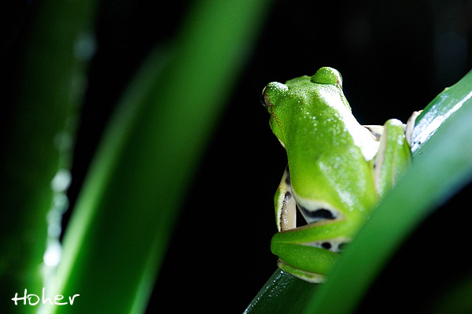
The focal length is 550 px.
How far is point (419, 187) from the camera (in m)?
0.062
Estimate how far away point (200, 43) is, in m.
0.065
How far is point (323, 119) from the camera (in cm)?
10.5
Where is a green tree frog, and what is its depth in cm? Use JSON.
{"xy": [326, 169], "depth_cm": 9.7}
